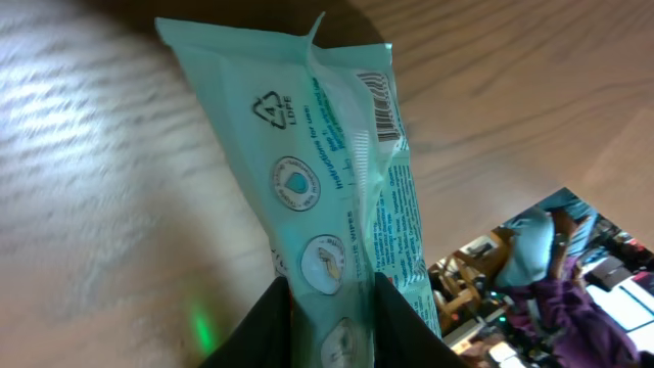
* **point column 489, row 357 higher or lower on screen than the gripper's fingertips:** lower
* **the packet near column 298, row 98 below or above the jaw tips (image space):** above
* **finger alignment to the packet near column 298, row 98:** left 0.6 centimetres / up 5.6 centimetres
